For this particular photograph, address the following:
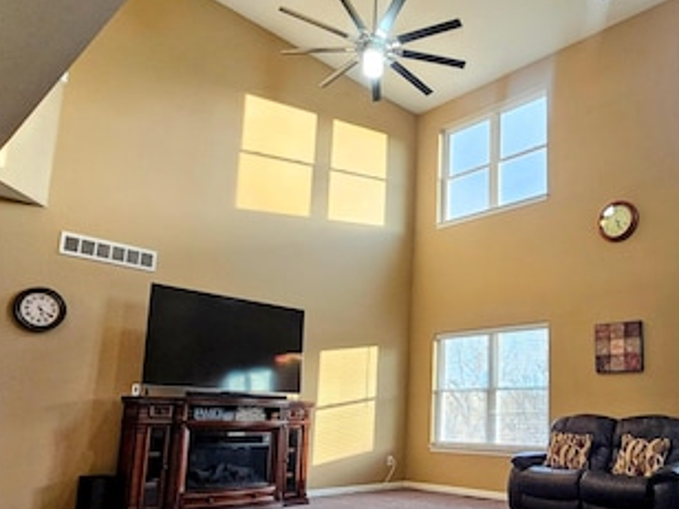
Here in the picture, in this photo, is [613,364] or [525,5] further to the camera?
[525,5]

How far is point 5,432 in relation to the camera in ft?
17.8

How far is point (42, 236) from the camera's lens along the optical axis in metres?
5.94

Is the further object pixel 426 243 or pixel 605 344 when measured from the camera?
pixel 426 243

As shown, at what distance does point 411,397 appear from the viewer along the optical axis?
768 cm

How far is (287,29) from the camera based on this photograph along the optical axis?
7.64m

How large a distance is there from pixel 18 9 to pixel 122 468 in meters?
3.73

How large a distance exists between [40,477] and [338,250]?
12.7 ft

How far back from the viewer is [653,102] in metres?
5.88

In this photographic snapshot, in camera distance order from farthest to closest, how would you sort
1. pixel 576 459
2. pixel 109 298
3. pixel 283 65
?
pixel 283 65, pixel 109 298, pixel 576 459

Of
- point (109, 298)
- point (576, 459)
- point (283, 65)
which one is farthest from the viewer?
point (283, 65)

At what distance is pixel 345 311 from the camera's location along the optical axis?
753 centimetres

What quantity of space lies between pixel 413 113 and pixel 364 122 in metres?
0.92

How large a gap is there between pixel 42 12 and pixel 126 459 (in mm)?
3635

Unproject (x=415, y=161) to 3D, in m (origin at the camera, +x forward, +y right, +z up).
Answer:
(8.71, 1.16, 1.29)

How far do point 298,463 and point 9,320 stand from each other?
289cm

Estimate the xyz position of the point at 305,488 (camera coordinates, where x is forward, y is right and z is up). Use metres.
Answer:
(6.36, -0.34, -2.54)

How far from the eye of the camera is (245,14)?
7.54 metres

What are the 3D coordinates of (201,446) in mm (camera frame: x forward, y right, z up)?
(5830, -1249, -1849)

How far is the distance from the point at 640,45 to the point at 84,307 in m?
6.14

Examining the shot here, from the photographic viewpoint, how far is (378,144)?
8.41m

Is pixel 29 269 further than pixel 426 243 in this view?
No

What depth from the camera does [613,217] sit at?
5.88m
